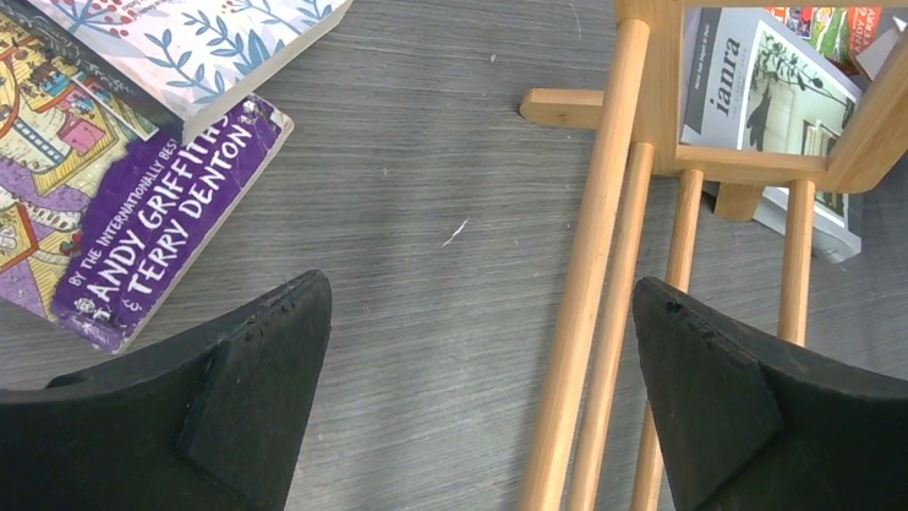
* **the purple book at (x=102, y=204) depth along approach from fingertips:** 69 millimetres
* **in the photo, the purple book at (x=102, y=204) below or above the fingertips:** above
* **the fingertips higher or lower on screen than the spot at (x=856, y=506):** higher
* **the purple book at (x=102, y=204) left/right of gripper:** left
